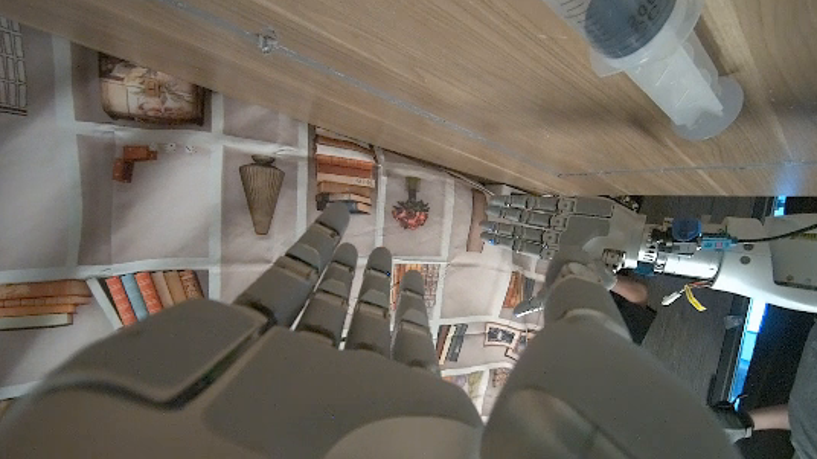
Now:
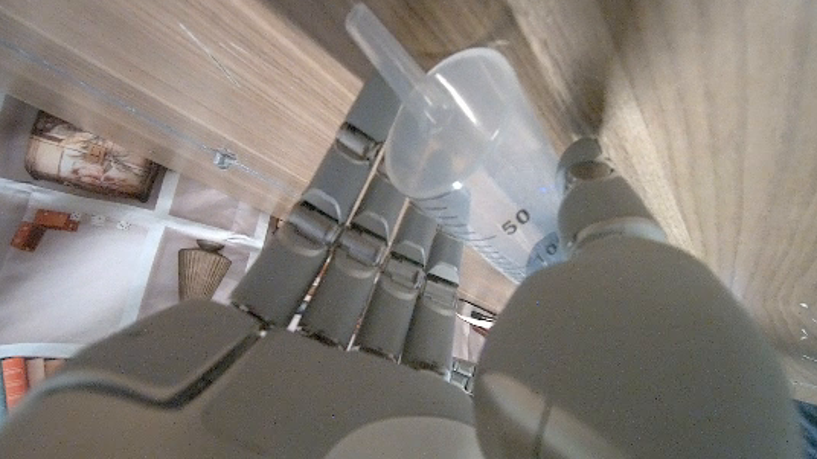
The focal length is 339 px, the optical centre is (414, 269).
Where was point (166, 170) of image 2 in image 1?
[211, 92]
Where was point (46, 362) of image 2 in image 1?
[165, 274]
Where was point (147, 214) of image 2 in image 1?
[206, 136]
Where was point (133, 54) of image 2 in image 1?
out of view
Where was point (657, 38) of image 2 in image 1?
out of view
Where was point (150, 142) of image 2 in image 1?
[197, 53]
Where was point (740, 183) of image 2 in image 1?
out of view
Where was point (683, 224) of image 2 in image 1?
out of view
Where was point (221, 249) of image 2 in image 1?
[273, 161]
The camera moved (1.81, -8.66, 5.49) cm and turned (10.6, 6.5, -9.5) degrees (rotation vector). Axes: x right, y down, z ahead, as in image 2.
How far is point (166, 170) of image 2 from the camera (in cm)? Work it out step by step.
In image 1: (211, 92)
Lens distortion: small, but non-square pixels can throw off triangulation
Depth ≈ 52.9 cm
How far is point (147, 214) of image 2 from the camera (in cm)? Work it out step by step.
In image 1: (206, 136)
Lens distortion: small, but non-square pixels can throw off triangulation
Depth ≈ 51.5 cm
